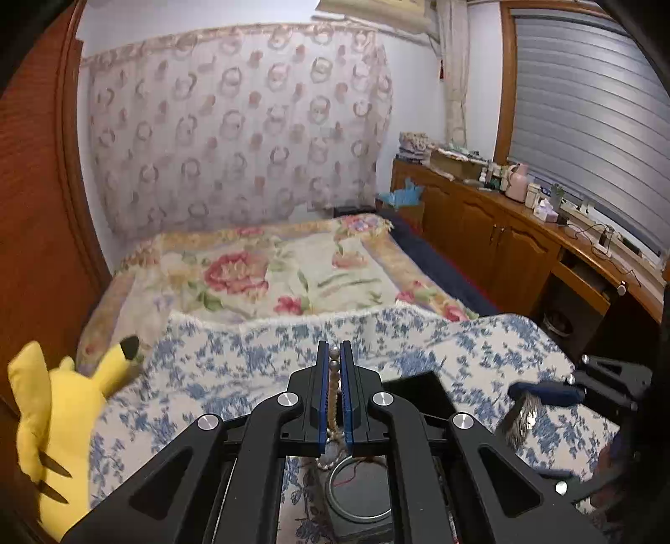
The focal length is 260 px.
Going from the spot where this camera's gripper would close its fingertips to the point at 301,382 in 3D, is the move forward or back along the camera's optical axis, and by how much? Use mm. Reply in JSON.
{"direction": "back", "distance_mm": 35}

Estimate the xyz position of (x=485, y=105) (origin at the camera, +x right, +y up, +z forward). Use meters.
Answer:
(1.148, 1.368, 1.353)

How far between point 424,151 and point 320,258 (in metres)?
1.371

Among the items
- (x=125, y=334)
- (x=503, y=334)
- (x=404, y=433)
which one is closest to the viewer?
(x=404, y=433)

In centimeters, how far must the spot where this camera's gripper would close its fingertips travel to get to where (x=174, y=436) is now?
22.2

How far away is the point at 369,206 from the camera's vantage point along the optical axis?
2.057m

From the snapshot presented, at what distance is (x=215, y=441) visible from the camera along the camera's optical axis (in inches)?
2.36

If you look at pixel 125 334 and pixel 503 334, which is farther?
pixel 125 334

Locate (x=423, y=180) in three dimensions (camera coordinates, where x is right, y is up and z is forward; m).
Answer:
(0.666, 0.778, 1.729)

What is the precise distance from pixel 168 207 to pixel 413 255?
1.679 meters

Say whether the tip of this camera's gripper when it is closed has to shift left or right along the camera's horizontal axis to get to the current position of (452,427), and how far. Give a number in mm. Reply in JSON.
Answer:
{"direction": "right", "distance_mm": 35}

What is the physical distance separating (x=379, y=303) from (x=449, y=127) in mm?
1736

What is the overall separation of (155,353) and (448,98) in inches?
93.88

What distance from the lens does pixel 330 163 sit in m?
1.822

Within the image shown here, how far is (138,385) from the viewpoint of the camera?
1.209ft

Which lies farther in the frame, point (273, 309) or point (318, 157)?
point (318, 157)

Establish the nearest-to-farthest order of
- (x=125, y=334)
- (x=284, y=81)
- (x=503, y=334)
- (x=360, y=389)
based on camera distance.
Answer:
(x=360, y=389) < (x=503, y=334) < (x=125, y=334) < (x=284, y=81)

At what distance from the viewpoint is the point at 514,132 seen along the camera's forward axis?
4.197ft

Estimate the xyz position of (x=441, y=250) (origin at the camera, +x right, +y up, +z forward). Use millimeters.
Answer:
(760, 242, 1718)

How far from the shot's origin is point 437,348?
322 mm

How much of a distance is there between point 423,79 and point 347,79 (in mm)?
728

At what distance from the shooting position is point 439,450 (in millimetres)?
63

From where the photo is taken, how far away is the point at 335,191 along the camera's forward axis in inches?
77.80

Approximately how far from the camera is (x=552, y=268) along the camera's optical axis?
0.939 metres

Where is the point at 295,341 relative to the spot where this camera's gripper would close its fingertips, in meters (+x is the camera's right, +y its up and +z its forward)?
(-0.103, -0.114, 0.531)

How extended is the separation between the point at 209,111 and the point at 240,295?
1.391 metres

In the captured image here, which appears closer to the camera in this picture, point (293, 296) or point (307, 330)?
point (307, 330)
